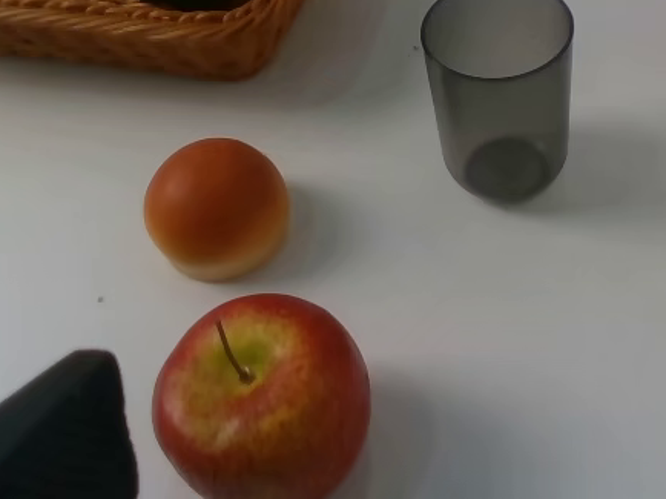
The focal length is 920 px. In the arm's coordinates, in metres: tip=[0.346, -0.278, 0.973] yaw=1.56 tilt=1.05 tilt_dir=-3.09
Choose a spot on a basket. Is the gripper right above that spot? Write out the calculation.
Basket: at (123, 39)
Going straight down, the gripper lands: below the image
Offset right in the image ≈ -0.204 m
Offset up in the image ≈ 0.297 m
Image right, in the arm's axes = (cos(yaw), sin(yaw)) = (cos(1.56), sin(1.56)) = (0.011, 1.000)
Image up, in the arm's axes = (-sin(yaw), cos(yaw)) = (-1.000, 0.011)
Move = offset right × image right + offset up × image up = -0.204 × (0.011, 1.000) + 0.297 × (-1.000, 0.011) = (-0.299, -0.201) m
New position = tip + move = (0.346, -0.278) + (-0.299, -0.201) = (0.047, -0.479) m
Distance to move = √((-0.299)² + (-0.201)²) = 0.360 m
Lined up (within 0.02 m)? 0.360 ≥ 0.02, so no
